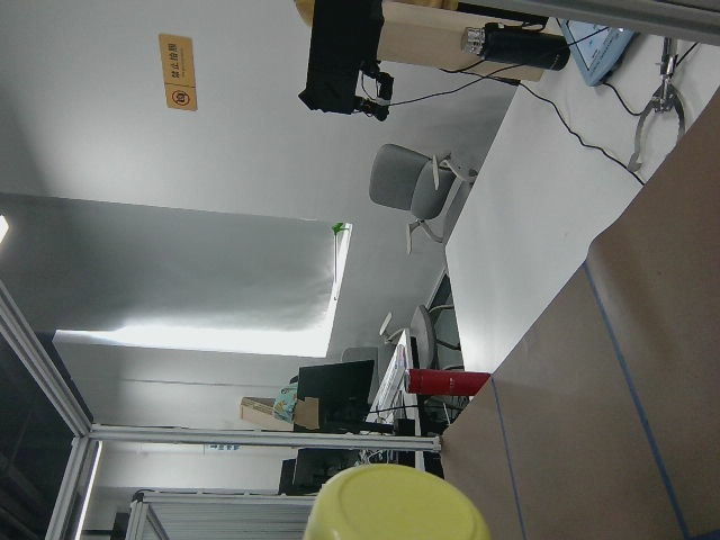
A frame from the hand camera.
**Say the depth of the point at <558, 216>.
A) 1099mm
B) 585mm**
A)

**Along the viewing direction, how far away is the point at <223, 144>?
A) 1561mm
B) 2964mm**
B)

**For the log: distance between the point at <578, 515> and the point at <543, 114>?
A) 1566mm
B) 844mm
C) 245mm
D) 455mm**
B)

**Work out how far the point at <543, 114> is from the camera's viewpoint.
A) 1197mm
B) 807mm
C) 1776mm**
A)

**What is the Euclidean distance between the point at <536, 505> and the point at <246, 433>?
A) 739mm
B) 1527mm
C) 1062mm**
A)

